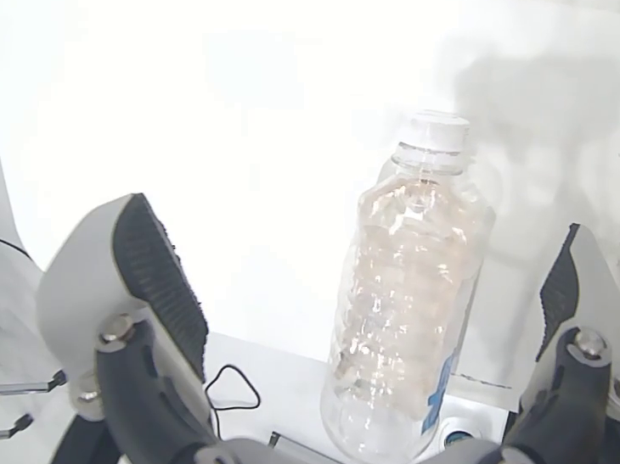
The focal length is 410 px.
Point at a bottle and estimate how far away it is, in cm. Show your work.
Pixel: (424, 221)
Edge pixels: (344, 272), (468, 305)
Size in pixels = √((468 − 344)² + (305 − 272)²) = 128 px
True size ≈ 6.1 cm
Depth = focal length × true size ÷ size in pixels = 410 × 6.1 ÷ 128 = 19.5 cm
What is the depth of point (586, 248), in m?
0.113
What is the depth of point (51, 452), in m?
1.539
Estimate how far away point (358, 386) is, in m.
0.194
